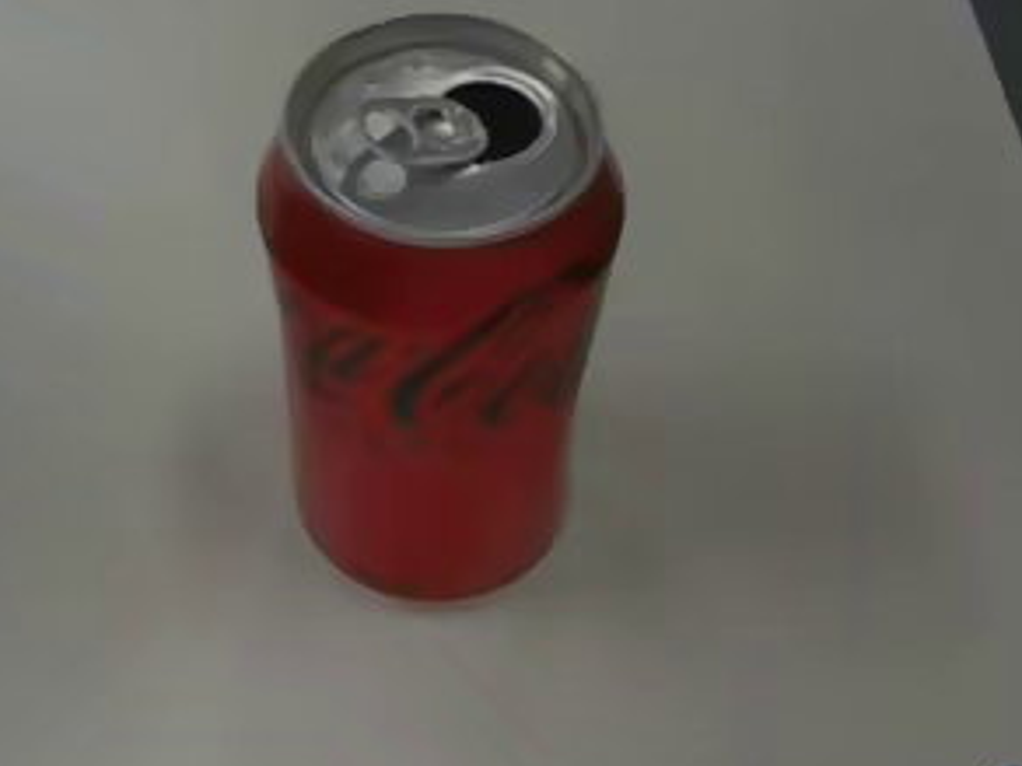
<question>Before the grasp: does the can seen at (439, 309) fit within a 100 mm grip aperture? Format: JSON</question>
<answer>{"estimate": true}</answer>
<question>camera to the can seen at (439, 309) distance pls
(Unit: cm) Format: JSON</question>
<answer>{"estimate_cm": 22.6}</answer>
